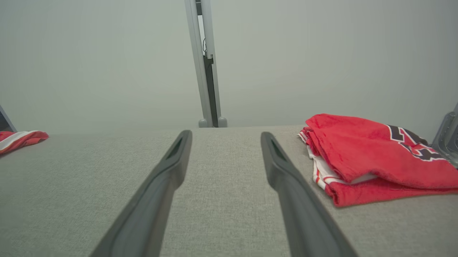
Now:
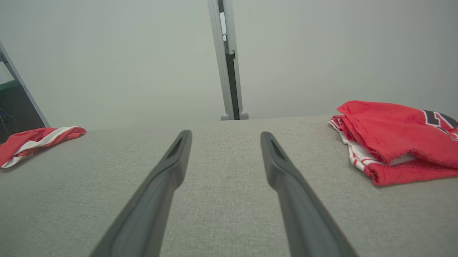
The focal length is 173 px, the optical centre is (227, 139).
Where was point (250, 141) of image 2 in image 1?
[217, 153]
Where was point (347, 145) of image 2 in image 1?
[312, 159]
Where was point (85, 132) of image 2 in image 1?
[47, 137]
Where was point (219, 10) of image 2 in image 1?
[197, 12]
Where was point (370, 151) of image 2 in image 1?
[333, 169]
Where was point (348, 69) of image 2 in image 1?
[324, 78]
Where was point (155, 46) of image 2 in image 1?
[128, 46]
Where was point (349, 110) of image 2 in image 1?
[317, 123]
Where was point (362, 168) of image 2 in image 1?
[323, 187]
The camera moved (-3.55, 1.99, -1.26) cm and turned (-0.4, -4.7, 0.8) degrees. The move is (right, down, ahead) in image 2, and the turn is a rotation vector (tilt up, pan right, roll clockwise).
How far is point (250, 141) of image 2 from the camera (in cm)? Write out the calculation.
In image 1: (217, 153)
Lens distortion: small
Without the rotation = (217, 153) rotated by (0.4, 4.7, -0.8) degrees = (231, 152)
Parallax in x = 231 - 250 = -19 px
Pixels from centre = 231 - 227 = 4 px
Depth = (focal length * move right - pixels from centre * move ahead) / parallax = (173 * (-3.55) - 4 * (-1.26)) / (-19) = (-614.15 - (-5.04)) / (-19) = -609.11 / (-19) = 32.1 cm
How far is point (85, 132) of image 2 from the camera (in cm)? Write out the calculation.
In image 1: (47, 137)
Lens distortion: too large to triangulate
Depth ~ 53.5 cm
